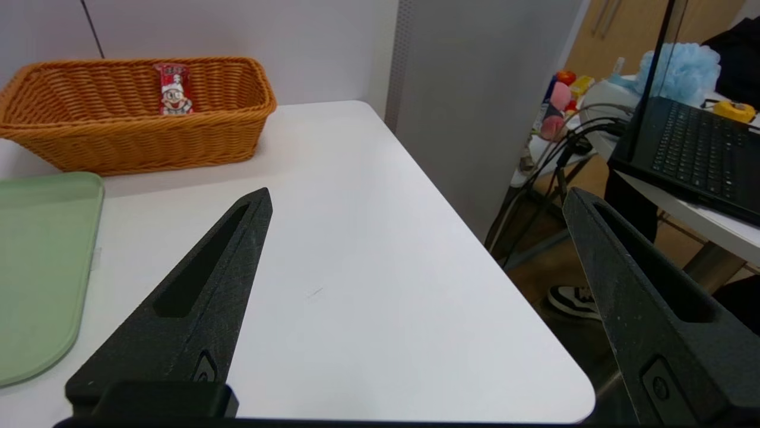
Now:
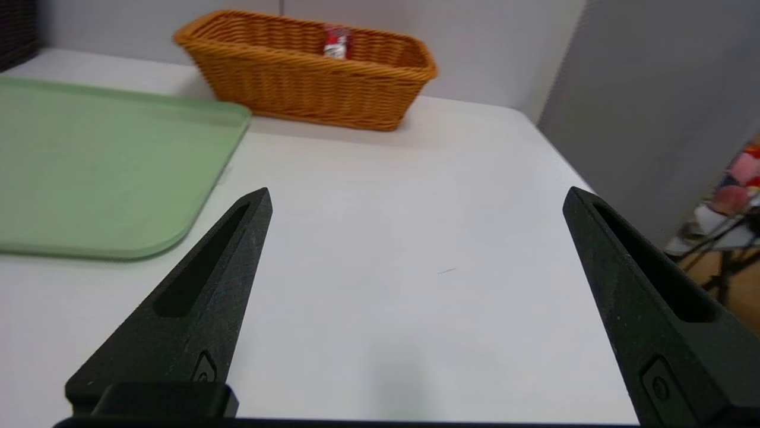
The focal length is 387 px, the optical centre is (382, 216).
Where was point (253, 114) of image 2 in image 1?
[103, 177]
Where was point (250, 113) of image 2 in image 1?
[100, 177]
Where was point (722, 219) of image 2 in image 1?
[546, 146]
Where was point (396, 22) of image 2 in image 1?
[228, 45]
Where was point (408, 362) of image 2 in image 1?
[294, 382]
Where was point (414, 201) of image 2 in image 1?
[281, 233]
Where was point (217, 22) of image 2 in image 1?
[31, 82]
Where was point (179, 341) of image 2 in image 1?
on the gripper
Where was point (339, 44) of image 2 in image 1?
[175, 83]
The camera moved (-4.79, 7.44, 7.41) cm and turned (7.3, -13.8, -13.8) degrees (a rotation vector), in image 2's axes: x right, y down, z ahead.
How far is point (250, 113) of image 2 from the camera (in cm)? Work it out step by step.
Match in image 1: (100, 177)
Lens distortion: small
Corrected for the turn = (100, 177) rotated by (-7.3, 13.8, 13.8) degrees = (234, 181)
Disparity in y = 181 - 113 = 68 px
Pixels from centre = 181 - 216 = -35 px
Depth = (focal length * move down - pixels from centre * move ahead) / disparity = (387 * 7.44 - (-35) * 7.41) / 68 = (2879.28 - (-259.35)) / 68 = 3138.63 / 68 = 46.2 cm
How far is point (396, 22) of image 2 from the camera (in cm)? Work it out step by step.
Match in image 1: (228, 45)
Lens distortion: small
Corrected for the turn = (228, 45) rotated by (-7.3, 13.8, 13.8) degrees = (367, 90)
Disparity in y = 90 - 22 = 68 px
Pixels from centre = 90 - 216 = -126 px
Depth = (focal length * move down - pixels from centre * move ahead) / disparity = (387 * 7.44 - (-126) * 7.41) / 68 = (2879.28 - (-933.66)) / 68 = 3812.94 / 68 = 56.1 cm
